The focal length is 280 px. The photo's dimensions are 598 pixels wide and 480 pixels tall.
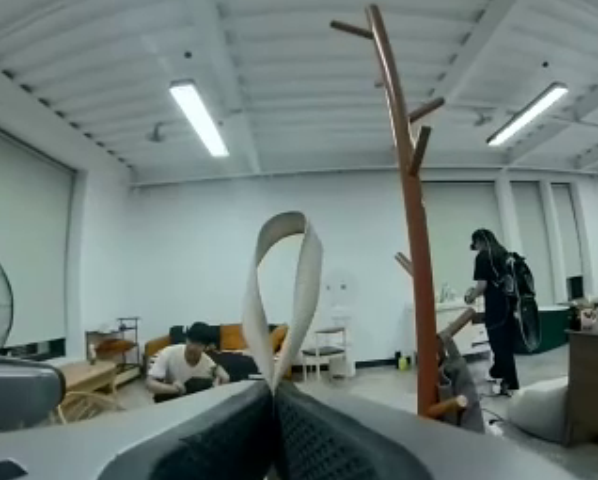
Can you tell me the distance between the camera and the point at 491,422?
2053 millimetres

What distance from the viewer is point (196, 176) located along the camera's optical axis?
448.6 cm

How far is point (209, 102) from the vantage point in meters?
3.01

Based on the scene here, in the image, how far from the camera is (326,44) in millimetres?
2301

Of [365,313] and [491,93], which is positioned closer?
[491,93]

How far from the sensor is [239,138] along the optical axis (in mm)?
3591

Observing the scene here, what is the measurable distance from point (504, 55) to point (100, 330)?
5.97 m

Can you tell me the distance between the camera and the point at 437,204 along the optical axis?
4866 millimetres

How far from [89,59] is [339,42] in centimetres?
233.2

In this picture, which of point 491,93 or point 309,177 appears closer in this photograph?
point 491,93

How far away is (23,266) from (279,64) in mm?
3649

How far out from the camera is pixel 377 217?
470.4 cm

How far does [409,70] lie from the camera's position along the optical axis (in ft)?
8.77

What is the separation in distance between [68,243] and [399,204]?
516.2 centimetres

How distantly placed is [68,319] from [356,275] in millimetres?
4286

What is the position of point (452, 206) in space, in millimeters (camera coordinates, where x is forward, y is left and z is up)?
(4876, -2771, 610)

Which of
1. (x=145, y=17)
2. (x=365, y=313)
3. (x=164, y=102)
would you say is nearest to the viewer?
(x=145, y=17)

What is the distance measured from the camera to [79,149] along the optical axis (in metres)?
3.15

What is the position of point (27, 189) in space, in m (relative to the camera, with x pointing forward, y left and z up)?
(2.563, 3.259, 0.630)

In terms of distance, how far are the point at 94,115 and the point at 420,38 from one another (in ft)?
12.04

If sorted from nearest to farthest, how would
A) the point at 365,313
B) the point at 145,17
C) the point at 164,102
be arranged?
the point at 145,17 → the point at 164,102 → the point at 365,313

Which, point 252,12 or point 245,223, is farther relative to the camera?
point 245,223

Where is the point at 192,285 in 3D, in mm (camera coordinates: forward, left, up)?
(4374, 1708, -733)
